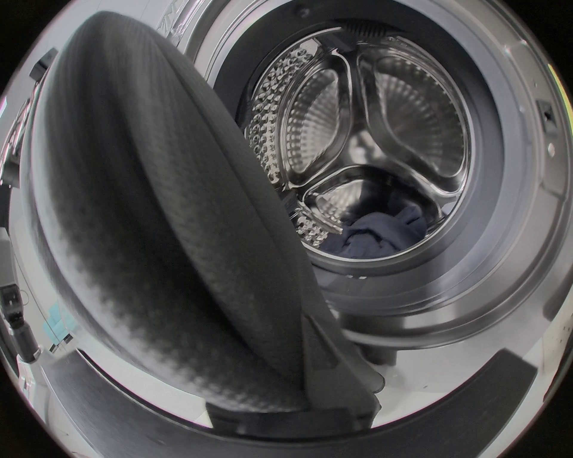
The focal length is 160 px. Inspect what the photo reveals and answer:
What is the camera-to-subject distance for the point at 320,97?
32.1 cm

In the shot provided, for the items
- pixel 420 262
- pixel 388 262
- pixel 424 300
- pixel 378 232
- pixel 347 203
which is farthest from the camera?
pixel 347 203

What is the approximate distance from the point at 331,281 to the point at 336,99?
407 millimetres

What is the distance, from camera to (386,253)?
0.222 m

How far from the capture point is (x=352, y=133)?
0.316 meters

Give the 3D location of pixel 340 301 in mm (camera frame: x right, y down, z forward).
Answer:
(68, 94, 183)

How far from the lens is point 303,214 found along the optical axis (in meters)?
0.491

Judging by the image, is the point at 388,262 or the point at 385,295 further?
the point at 388,262

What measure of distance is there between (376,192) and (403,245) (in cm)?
22.2

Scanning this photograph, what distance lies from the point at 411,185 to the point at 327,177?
0.710 feet

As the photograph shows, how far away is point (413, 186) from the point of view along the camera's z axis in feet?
0.982

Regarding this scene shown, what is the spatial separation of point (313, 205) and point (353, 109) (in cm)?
29.1

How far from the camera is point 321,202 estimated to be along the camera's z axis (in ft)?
1.553

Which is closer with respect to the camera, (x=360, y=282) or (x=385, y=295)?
(x=385, y=295)

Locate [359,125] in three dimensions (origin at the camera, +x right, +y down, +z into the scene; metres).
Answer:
(0.167, -0.243, 0.303)

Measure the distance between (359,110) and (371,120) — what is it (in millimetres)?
36

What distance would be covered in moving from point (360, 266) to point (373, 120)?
321mm

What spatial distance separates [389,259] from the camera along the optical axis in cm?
18.7

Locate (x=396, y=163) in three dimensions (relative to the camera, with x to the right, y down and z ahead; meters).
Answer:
(0.253, -0.153, 0.301)

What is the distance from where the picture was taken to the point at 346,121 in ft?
1.019

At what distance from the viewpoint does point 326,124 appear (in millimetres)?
348

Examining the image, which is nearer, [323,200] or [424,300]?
[424,300]

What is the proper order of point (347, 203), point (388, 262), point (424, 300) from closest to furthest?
point (424, 300) → point (388, 262) → point (347, 203)
